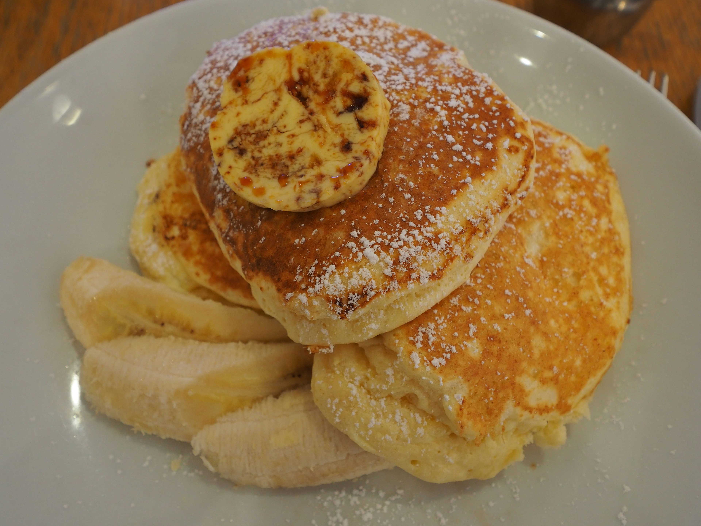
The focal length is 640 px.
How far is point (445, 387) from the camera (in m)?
0.181
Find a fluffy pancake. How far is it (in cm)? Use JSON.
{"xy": [500, 333], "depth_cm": 19.0}
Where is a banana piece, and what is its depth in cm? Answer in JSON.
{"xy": [186, 379], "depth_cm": 20.9}
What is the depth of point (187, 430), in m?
0.211
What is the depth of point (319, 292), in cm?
17.6
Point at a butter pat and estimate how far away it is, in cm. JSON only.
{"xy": [299, 127], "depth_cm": 18.7}
